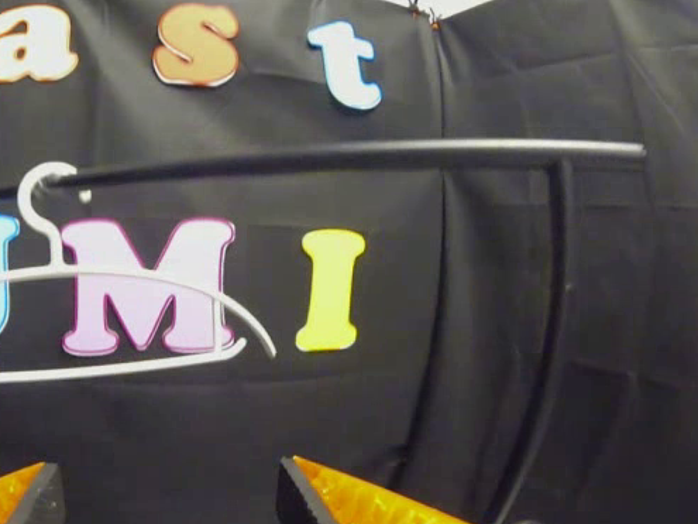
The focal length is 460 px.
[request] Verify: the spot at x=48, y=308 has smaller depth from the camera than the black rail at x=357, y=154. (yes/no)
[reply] No.
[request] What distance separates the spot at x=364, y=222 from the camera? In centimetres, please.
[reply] The spot at x=364, y=222 sits about 103.6 centimetres away.
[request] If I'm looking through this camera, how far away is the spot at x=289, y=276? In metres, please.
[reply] It's roughly 0.919 metres from the lens.
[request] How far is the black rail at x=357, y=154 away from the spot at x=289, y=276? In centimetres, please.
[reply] approx 69.3 centimetres
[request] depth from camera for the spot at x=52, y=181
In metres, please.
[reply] 0.264 metres.
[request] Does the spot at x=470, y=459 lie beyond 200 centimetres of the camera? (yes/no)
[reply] No.
